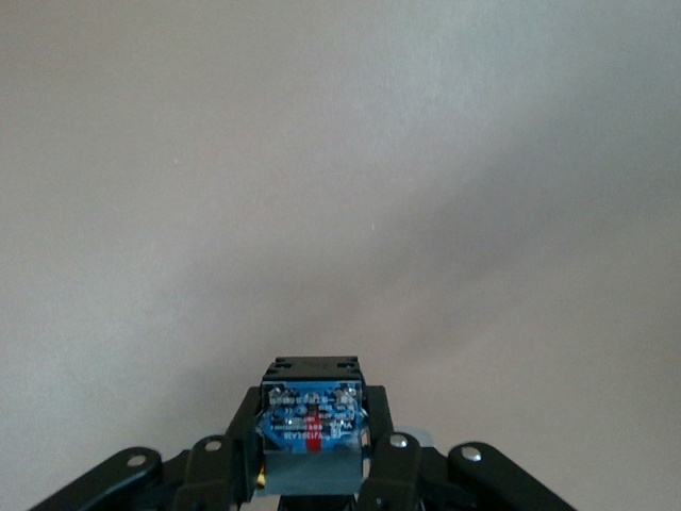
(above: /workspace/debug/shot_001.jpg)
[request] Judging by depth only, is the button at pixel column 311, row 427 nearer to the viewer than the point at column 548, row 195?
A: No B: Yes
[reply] B
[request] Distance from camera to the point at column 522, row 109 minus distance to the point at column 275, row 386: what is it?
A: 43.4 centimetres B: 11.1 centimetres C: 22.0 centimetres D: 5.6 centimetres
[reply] B
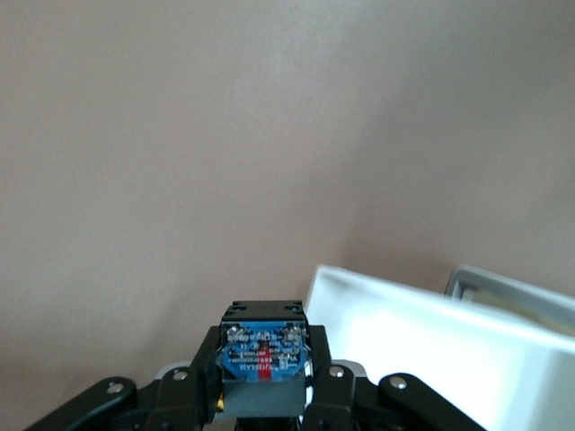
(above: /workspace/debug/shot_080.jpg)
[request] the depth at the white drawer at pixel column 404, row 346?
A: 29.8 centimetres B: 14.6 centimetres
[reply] A
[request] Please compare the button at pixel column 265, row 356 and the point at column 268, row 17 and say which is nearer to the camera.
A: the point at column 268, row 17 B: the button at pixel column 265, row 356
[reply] B
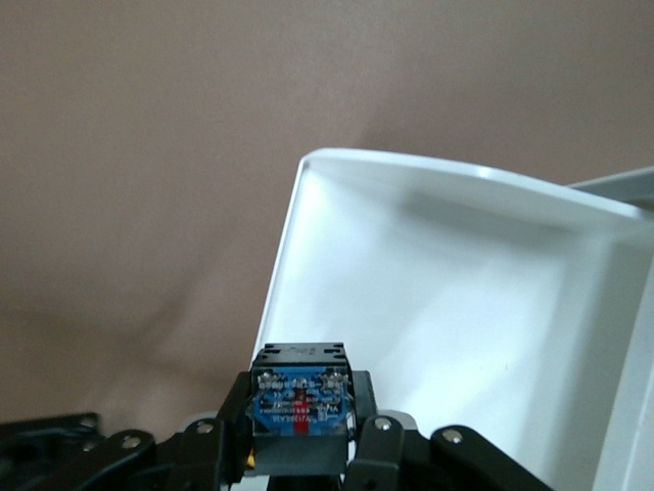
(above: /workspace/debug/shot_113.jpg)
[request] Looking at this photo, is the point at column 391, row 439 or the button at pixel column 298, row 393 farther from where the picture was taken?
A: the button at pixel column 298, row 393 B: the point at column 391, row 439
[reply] A
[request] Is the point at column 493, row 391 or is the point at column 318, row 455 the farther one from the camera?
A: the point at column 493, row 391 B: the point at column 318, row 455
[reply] A
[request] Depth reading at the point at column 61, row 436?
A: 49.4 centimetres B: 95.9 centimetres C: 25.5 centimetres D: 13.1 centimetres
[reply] C
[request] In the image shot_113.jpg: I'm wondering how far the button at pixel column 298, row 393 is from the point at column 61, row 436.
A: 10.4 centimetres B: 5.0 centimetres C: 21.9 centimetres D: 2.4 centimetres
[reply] C
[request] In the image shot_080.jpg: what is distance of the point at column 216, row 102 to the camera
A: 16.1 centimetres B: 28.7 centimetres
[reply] B
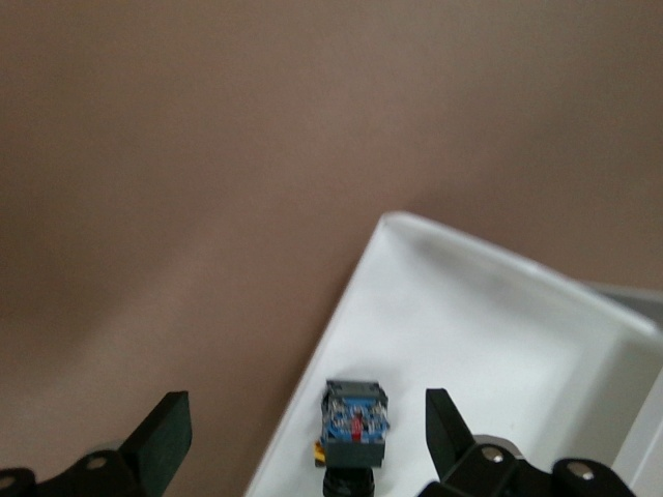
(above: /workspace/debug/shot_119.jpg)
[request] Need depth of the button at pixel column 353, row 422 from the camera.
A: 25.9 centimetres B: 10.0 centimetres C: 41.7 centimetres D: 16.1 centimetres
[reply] A
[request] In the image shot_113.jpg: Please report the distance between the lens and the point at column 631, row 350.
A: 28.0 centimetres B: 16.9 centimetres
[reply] B
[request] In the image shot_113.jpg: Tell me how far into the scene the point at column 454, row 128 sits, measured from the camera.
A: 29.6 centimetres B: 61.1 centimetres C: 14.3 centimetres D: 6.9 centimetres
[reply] A
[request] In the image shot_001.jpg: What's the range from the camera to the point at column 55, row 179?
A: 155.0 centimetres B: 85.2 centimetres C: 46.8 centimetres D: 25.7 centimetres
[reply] D
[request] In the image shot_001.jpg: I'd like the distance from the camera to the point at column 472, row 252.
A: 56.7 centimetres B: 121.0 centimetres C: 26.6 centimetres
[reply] C
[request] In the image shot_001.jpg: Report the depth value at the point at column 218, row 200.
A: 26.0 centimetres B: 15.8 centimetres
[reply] A
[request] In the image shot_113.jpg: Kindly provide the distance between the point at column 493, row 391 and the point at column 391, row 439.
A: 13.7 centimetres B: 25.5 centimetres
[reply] A
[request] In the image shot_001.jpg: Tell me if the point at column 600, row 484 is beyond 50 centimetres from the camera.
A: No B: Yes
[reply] A
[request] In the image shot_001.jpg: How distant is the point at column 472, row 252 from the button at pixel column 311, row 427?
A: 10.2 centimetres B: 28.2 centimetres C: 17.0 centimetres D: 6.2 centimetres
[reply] C
